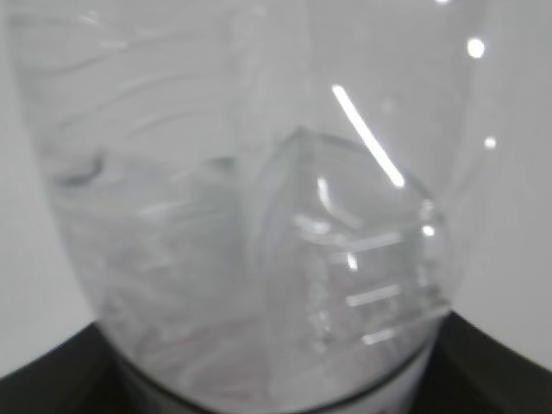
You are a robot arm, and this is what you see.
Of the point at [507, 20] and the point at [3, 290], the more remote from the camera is the point at [507, 20].
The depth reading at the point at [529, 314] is 11 inches.
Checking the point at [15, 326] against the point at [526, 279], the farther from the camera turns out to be the point at [526, 279].
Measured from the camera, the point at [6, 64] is 12 inches away.
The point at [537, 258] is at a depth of 12 inches.
